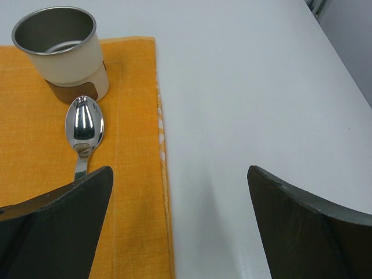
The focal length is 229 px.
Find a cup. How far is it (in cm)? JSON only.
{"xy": [64, 52], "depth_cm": 20.8}
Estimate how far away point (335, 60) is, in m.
0.346
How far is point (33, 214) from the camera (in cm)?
7.8
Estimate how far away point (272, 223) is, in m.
0.107
